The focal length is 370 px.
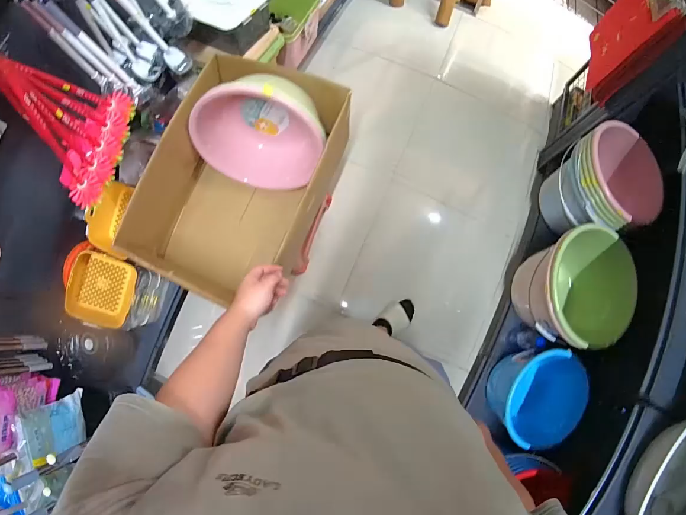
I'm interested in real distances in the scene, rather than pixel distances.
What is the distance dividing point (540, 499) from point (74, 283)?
6.154 ft

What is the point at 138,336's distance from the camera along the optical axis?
1194mm

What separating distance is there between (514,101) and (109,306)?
2.143 metres

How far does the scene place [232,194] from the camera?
1.050 m

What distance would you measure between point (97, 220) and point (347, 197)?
101.1 cm

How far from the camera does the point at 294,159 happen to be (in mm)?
979

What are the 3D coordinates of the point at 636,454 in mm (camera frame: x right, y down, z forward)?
(650, 412, 509)

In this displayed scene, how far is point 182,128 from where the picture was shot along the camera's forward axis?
32.03 inches

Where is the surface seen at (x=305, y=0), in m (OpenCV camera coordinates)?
(-0.143, -1.150, 1.333)

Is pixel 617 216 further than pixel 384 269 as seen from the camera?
No

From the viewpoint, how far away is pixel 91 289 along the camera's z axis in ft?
3.412

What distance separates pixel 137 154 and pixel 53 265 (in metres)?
0.535

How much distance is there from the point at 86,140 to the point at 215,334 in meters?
0.702

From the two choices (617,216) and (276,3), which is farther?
(276,3)

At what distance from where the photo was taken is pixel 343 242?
1.521 meters

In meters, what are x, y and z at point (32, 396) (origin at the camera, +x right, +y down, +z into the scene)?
(-0.957, 0.425, 0.764)

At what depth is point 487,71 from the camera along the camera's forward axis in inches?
70.77

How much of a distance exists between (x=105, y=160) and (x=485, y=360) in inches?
58.12

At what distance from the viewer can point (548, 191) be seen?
54.89 inches

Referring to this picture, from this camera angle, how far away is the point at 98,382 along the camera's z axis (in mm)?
1047
